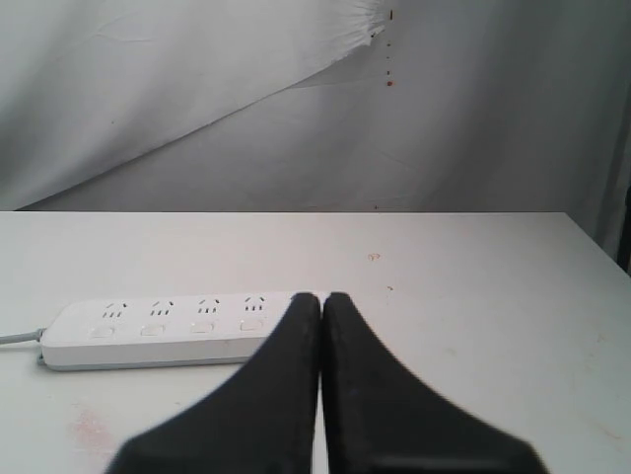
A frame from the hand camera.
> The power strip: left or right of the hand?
Left
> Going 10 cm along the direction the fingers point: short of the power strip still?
Yep
